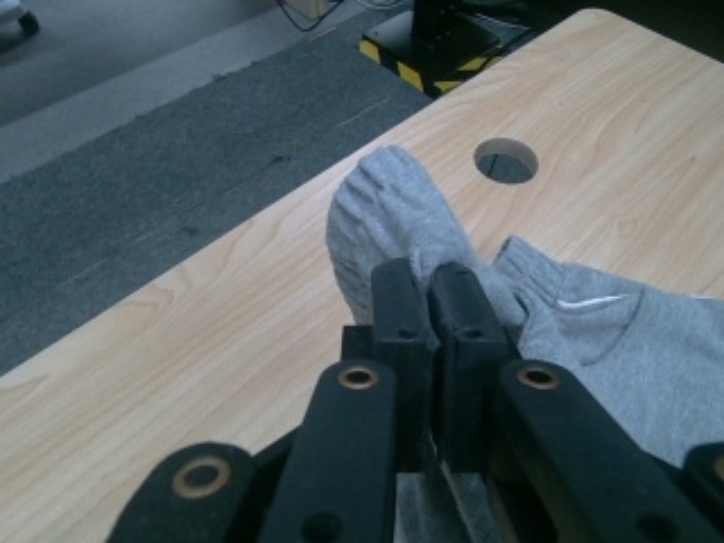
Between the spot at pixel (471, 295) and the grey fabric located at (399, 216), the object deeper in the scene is the grey fabric located at (399, 216).
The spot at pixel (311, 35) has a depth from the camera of 148 centimeters.
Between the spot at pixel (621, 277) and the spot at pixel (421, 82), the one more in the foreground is the spot at pixel (621, 277).
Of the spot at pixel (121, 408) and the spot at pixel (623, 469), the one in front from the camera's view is the spot at pixel (623, 469).
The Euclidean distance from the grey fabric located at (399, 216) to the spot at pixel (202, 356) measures 19 centimeters.
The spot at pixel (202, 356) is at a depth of 29 centimeters.
